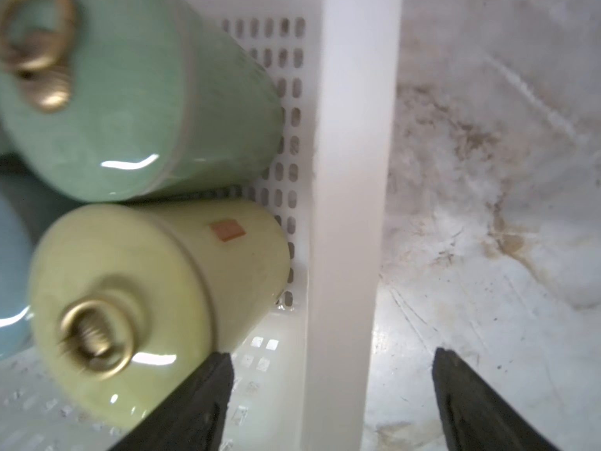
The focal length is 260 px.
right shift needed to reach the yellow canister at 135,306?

no

